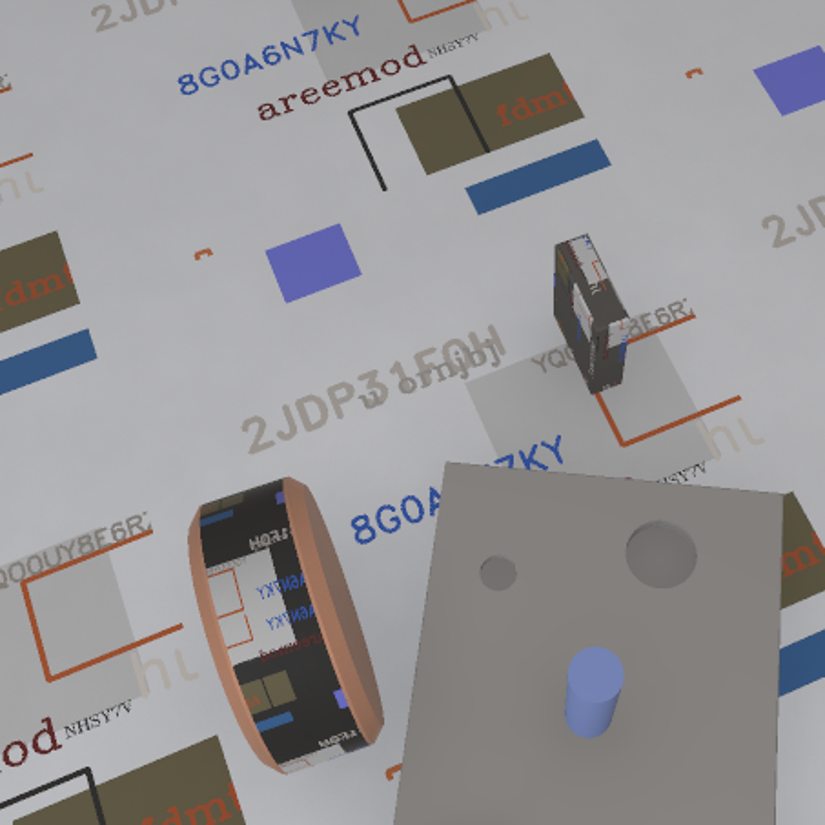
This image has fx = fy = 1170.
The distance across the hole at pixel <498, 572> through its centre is 1.2 cm.
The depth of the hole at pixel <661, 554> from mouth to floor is 0.7 cm.
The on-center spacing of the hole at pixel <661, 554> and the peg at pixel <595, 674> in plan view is 5.8 cm.
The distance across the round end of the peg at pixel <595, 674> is 1.5 cm.
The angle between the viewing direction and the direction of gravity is 25°.
